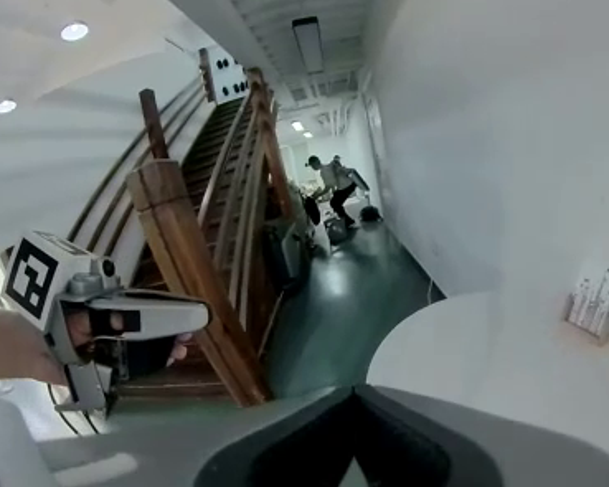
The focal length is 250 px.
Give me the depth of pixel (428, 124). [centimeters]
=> 137 cm.
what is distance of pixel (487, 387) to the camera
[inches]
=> 12 in.
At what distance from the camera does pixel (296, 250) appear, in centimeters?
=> 270 cm.
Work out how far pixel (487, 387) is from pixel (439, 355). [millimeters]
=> 114 mm.
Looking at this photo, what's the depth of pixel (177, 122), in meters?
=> 3.50 m.
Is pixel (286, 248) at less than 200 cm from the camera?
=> No.
